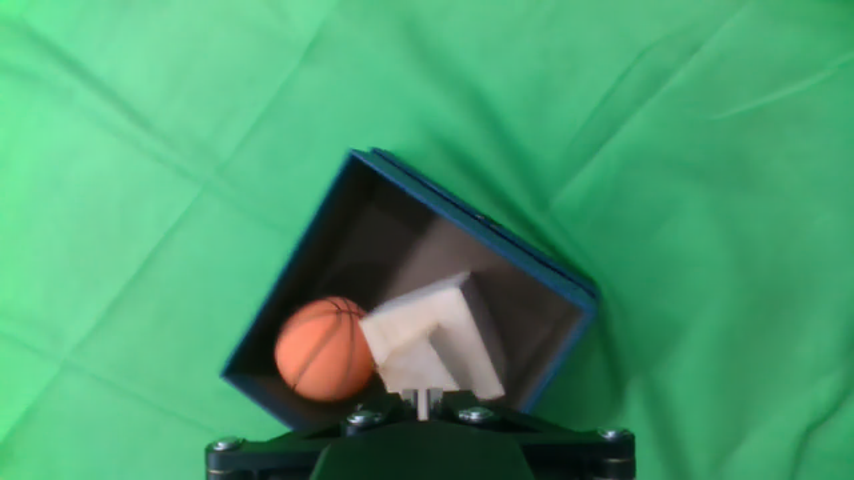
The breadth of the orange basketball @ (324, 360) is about 0.05 m.
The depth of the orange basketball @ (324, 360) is 0.33 m.
